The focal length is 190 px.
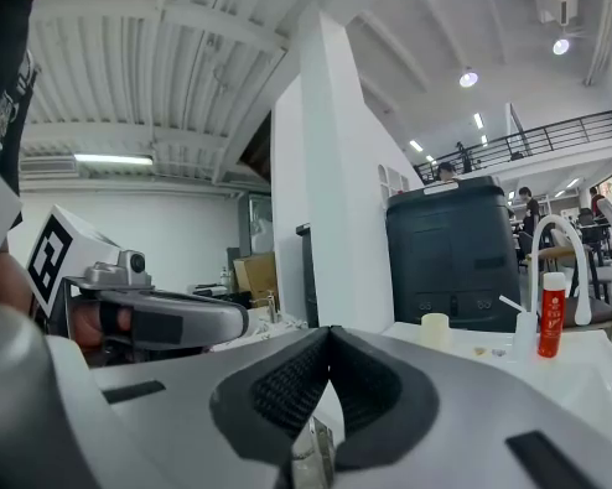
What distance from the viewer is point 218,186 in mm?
3517

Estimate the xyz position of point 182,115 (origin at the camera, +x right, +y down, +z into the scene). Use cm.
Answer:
(-160.6, -157.2, 187.8)

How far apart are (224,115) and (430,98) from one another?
5450 millimetres

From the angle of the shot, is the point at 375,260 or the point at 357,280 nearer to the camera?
the point at 357,280

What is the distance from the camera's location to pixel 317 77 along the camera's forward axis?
68.2 centimetres

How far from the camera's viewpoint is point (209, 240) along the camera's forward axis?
12.041ft

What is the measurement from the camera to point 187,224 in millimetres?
3483

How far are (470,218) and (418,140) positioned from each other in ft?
20.67

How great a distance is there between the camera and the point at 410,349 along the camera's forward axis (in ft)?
0.22

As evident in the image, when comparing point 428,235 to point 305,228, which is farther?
point 305,228

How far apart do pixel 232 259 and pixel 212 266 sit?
17.01 inches

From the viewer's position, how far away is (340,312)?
2.073 ft

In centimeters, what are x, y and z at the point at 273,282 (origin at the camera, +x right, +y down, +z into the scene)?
(-28.5, 33.1, 161.0)

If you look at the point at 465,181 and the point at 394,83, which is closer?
the point at 465,181

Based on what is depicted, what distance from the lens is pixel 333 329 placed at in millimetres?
104

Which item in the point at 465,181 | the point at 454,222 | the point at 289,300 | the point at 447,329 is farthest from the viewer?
the point at 289,300

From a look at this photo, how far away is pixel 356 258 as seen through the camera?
59.4 centimetres

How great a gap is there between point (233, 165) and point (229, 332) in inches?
128.03

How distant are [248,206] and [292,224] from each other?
1.04 m

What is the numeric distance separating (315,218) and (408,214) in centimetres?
39.0

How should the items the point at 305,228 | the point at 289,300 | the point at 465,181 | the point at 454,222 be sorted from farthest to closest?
1. the point at 289,300
2. the point at 305,228
3. the point at 454,222
4. the point at 465,181

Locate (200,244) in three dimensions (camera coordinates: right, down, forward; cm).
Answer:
(-212.2, 1.5, 357.0)

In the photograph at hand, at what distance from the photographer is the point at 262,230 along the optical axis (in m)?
2.39
